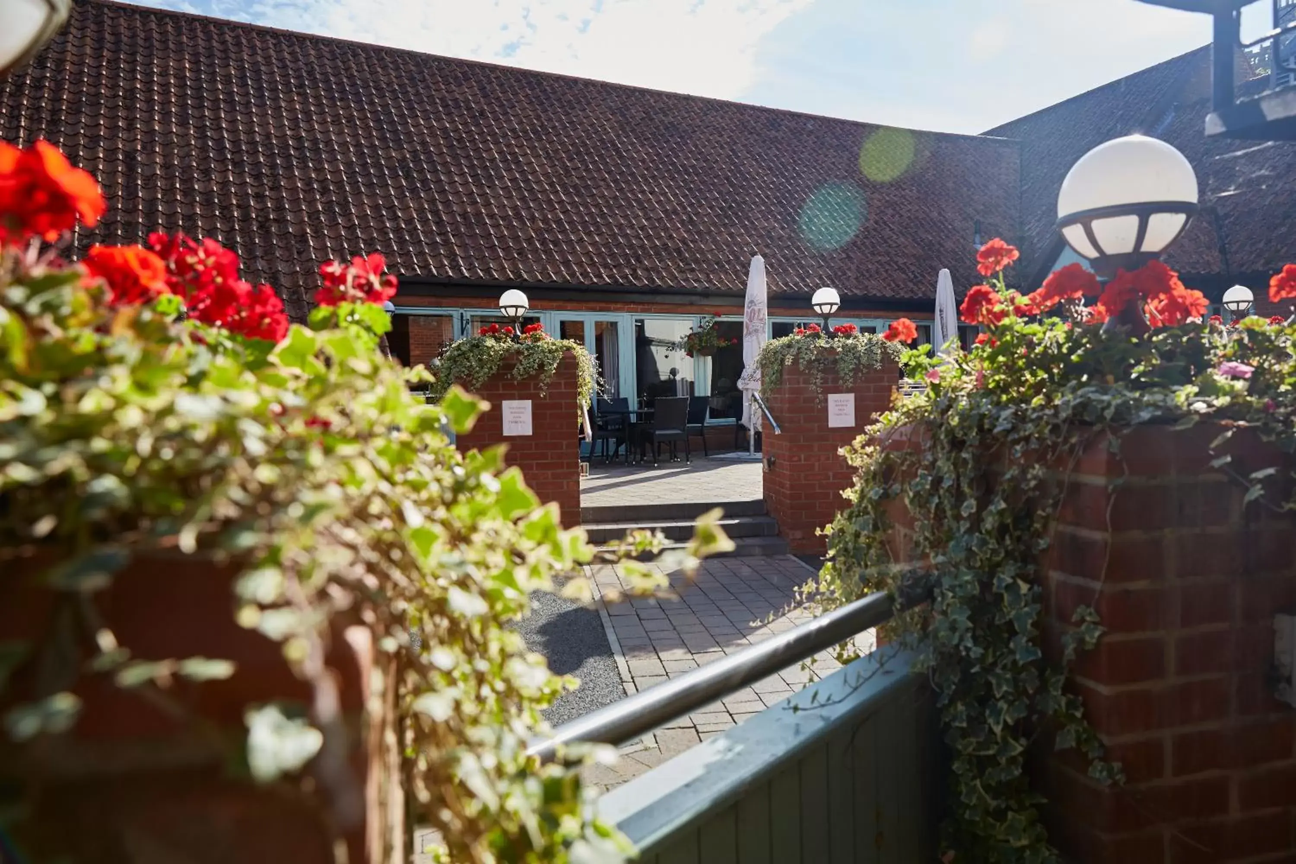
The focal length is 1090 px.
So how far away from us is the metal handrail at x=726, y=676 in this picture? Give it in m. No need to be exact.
3.1
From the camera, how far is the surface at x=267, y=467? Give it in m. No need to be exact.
2.4
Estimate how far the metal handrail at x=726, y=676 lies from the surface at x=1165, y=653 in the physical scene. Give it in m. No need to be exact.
1.3
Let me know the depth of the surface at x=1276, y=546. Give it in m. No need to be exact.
3.3
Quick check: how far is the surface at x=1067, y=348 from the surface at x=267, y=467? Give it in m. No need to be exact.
2.5
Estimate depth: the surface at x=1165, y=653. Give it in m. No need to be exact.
3.2
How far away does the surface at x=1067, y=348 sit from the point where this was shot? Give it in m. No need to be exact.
3.5
